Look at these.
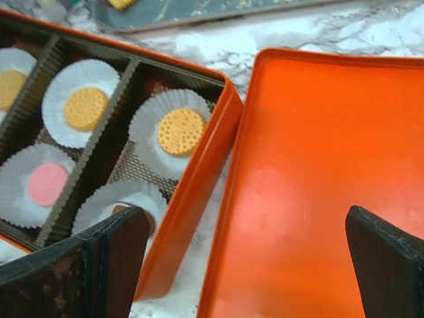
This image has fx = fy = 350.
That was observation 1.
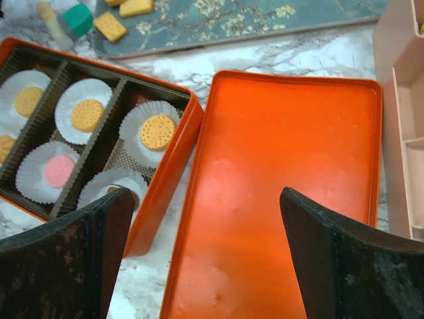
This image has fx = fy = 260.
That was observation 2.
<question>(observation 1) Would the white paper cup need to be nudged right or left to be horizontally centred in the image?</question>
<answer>Right</answer>
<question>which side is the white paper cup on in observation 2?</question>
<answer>Left</answer>
